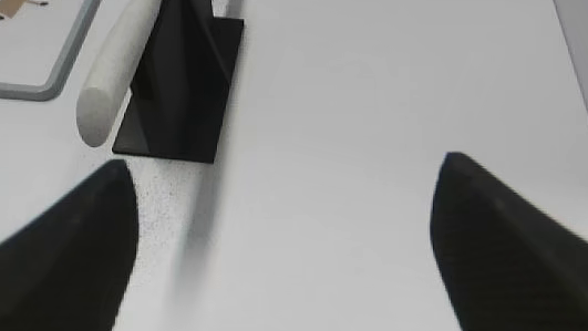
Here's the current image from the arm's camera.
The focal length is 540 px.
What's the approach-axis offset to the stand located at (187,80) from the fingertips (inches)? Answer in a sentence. The forward offset of the stand located at (187,80) from the gripper's fingertips along the tool axis is 11.1in.
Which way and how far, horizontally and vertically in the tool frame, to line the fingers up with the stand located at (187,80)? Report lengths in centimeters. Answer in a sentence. The sideways and vertical offset from the gripper's axis to the stand located at (187,80) is 7.3cm to the left and 9.4cm down.
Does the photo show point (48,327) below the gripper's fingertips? Yes.
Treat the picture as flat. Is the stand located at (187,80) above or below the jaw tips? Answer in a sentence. The stand located at (187,80) appears above the jaw tips in the picture.
